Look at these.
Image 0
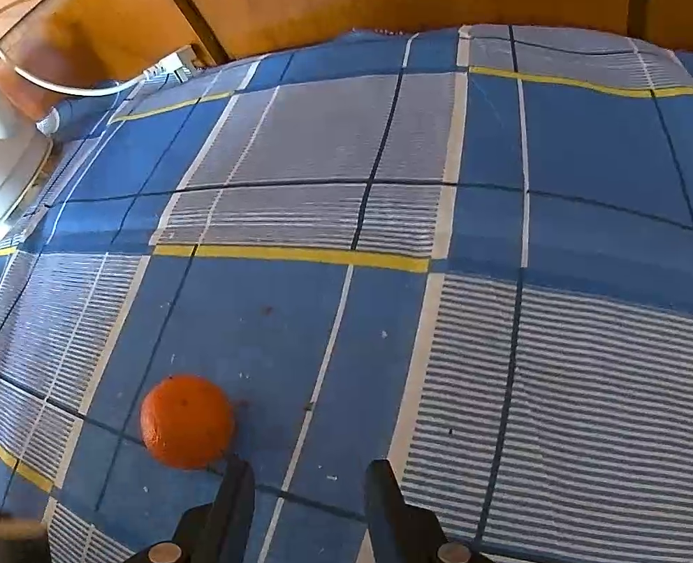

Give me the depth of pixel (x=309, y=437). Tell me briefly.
I'd estimate 16.1 cm.

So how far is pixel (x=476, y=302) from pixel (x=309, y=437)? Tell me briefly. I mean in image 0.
Somewhere around 8.7 cm.

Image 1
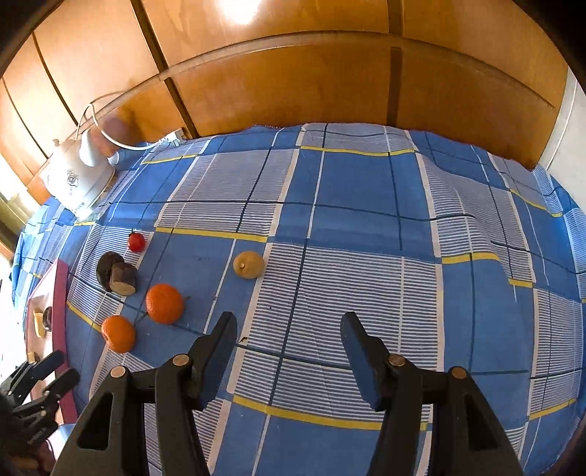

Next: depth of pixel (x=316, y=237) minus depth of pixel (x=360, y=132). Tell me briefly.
That's about -7.8 cm.

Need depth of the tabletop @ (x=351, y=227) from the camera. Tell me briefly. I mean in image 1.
That's 22.0 cm.

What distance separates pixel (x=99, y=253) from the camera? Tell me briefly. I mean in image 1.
It's roughly 26.6 cm from the lens.

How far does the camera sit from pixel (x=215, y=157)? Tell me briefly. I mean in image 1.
It's 32.2 cm away.

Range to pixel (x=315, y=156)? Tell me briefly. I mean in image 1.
Roughly 28.1 cm.

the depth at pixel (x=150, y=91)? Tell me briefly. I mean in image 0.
The camera is 38.6 cm from pixel (x=150, y=91).

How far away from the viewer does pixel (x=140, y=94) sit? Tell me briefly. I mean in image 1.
Close to 29.7 cm.

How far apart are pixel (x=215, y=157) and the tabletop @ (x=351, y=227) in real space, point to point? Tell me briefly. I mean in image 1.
Looks like 24.3 cm.

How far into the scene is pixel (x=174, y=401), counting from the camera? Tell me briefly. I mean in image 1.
It's about 5.2 cm away.

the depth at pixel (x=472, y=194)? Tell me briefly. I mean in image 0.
I'd say 20.0 cm.

